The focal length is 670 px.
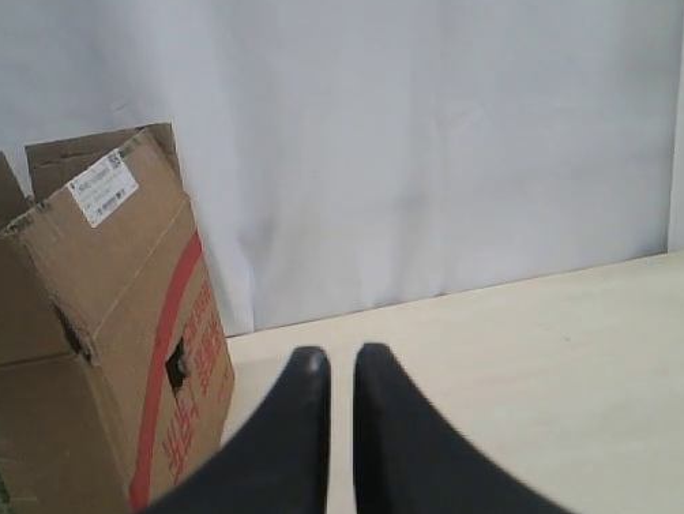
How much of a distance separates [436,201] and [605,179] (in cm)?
17.7

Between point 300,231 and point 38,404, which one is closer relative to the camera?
point 38,404

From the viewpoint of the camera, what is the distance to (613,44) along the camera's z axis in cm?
64.3

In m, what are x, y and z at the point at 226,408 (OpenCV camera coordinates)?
(-0.099, 0.130, 0.580)

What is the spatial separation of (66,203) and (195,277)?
0.215 m

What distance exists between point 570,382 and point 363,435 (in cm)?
48.8

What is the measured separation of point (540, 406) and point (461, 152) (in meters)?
0.264

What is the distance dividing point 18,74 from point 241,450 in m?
0.590

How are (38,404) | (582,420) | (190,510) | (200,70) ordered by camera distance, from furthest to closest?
(200,70) → (582,420) → (38,404) → (190,510)

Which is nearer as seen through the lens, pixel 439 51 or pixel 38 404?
pixel 38 404

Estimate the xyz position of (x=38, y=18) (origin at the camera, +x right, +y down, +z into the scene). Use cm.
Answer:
(-25.5, -20.1, 55.7)

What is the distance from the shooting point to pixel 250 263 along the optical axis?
0.689 metres

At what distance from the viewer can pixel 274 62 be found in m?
0.603

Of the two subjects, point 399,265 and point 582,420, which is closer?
point 582,420

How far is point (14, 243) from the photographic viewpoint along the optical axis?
274 mm

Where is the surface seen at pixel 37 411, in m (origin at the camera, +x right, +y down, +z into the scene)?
(-0.141, 0.071, 0.310)

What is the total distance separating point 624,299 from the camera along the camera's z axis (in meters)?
0.663

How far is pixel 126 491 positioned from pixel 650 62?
59.7cm

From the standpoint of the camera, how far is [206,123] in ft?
2.026

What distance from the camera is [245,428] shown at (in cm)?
8.7

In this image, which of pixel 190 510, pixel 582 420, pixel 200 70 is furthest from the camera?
pixel 200 70

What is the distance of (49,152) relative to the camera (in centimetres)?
50.2

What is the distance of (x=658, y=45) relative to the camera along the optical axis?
650 millimetres
